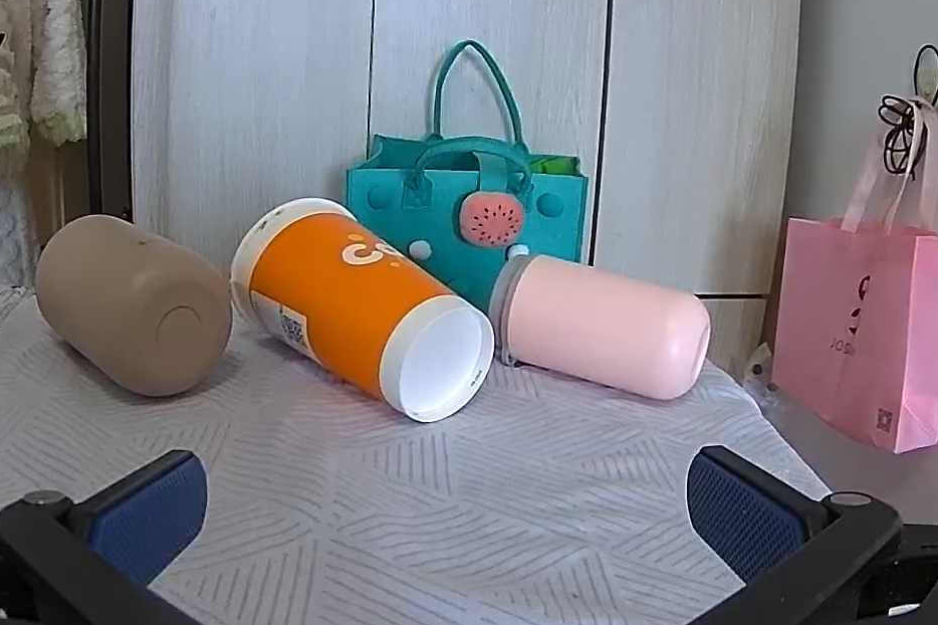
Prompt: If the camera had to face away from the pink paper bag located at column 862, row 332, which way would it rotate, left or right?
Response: left

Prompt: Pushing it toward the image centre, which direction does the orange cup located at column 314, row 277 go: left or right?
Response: right

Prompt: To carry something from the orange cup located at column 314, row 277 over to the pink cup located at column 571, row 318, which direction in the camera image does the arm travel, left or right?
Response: right

